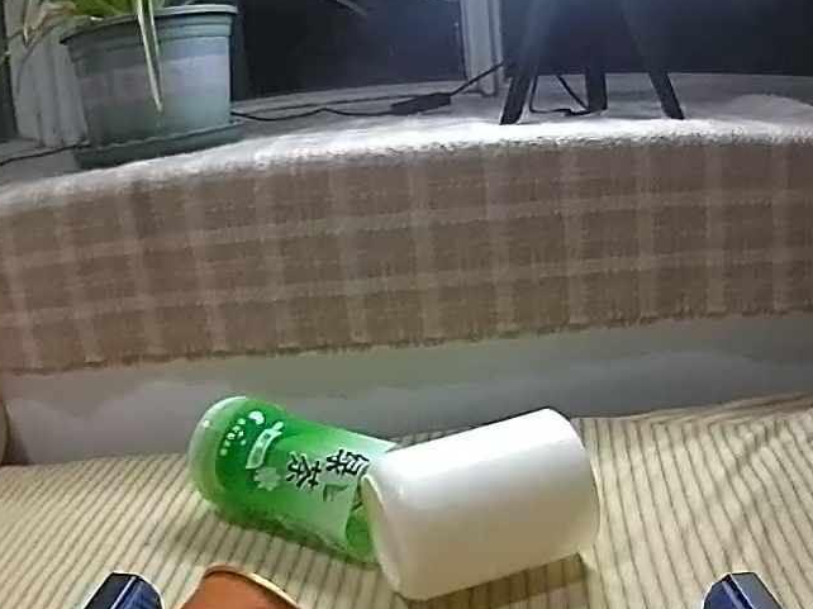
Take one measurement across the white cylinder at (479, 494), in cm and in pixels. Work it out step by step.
True span ~ 6.8 cm
Endpoints: (463, 433), (502, 576)
Span in pixels = sqrt((502 - 463)**2 + (576 - 433)**2) = 148 px
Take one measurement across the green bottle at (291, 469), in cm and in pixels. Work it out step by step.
True span ~ 6.2 cm
Endpoints: (272, 530), (307, 421)
Span in pixels = sqrt((307 - 272)**2 + (530 - 421)**2) = 114 px
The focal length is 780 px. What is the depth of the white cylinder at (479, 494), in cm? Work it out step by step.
Depth = focal length * true span / span in pixels = 780 * 6.8 / 148 = 35.8 cm
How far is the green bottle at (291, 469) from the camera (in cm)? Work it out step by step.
Depth = focal length * true span / span in pixels = 780 * 6.2 / 114 = 42.4 cm
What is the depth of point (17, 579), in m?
0.385
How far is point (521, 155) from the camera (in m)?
0.469
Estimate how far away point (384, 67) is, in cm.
118.1
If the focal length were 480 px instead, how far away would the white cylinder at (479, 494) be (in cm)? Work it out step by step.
Depth = focal length * true span / span in pixels = 480 * 6.8 / 148 = 22.1 cm
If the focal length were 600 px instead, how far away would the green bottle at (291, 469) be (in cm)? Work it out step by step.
Depth = focal length * true span / span in pixels = 600 * 6.2 / 114 = 32.6 cm
